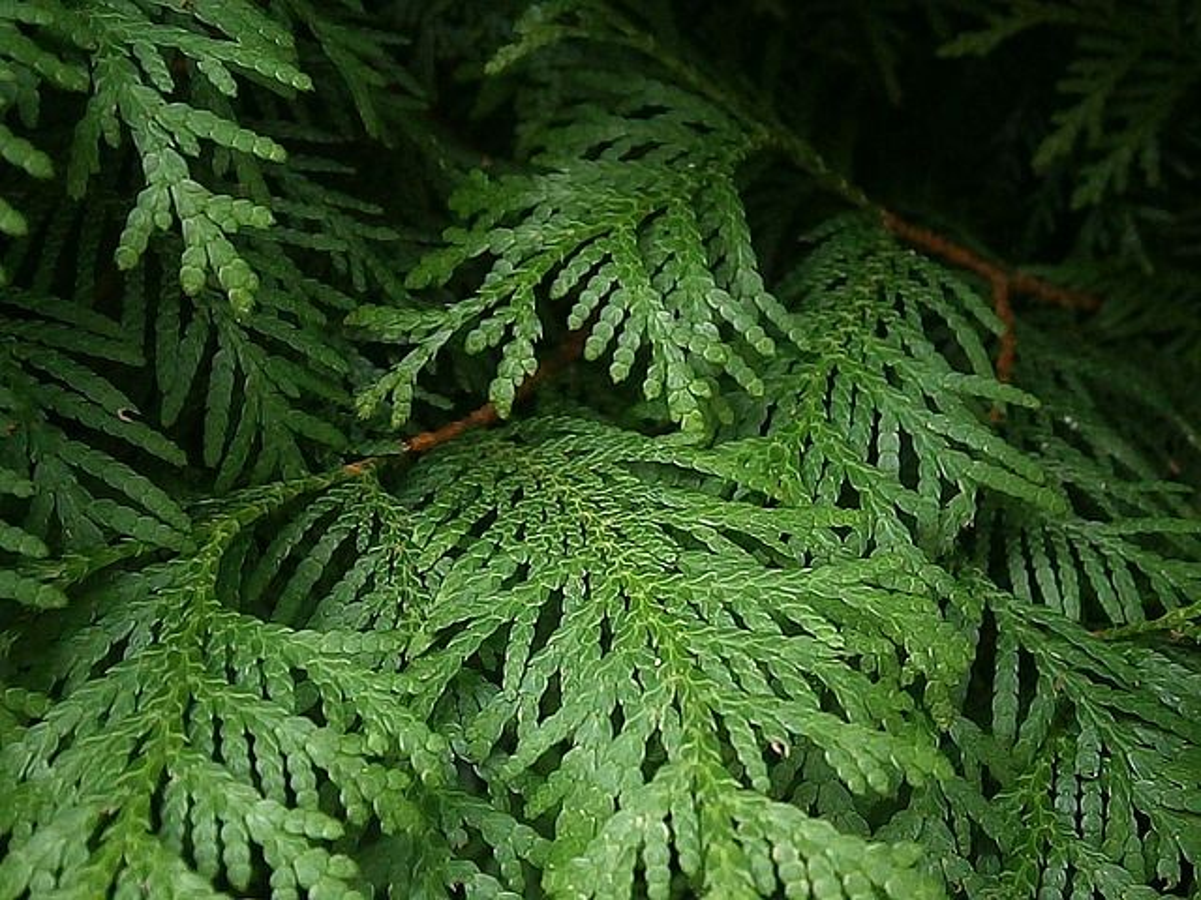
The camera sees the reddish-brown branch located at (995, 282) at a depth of 23.8 centimeters.
